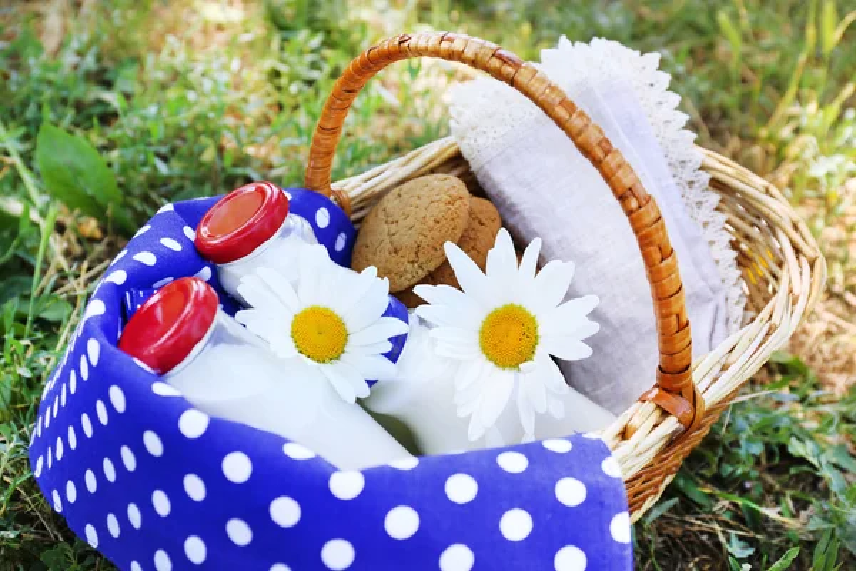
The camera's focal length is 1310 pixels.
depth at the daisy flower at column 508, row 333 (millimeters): 582
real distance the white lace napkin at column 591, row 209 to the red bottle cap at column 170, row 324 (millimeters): 255
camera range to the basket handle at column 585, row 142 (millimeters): 558
